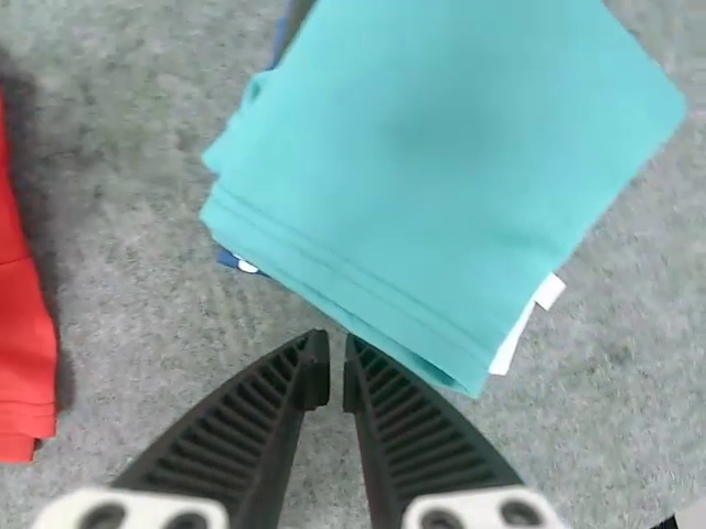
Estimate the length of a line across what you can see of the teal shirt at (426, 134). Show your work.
Actual span ≈ 13.9 cm
Edge pixels: (295, 37), (576, 245)
Span in pixels = sqrt((576 - 295)^2 + (245 - 37)^2) = 350 px
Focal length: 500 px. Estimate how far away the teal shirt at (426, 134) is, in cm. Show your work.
Distance = focal length * actual span / span in pixels = 500 * 13.9 / 350 = 19.9 cm
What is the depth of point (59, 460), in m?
0.269
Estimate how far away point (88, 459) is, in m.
0.270
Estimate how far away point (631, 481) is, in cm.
30.0
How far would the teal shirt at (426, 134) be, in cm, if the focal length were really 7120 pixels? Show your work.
Distance = focal length * actual span / span in pixels = 7120 * 13.9 / 350 = 282.8 cm
